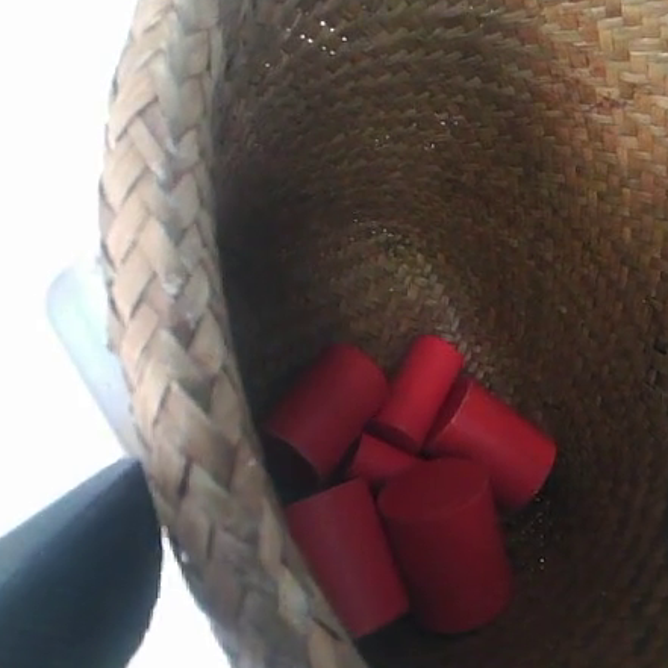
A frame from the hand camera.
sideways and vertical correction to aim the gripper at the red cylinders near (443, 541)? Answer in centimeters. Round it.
Right 1 centimetre, down 9 centimetres
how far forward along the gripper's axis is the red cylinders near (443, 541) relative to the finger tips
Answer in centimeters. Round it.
10 centimetres
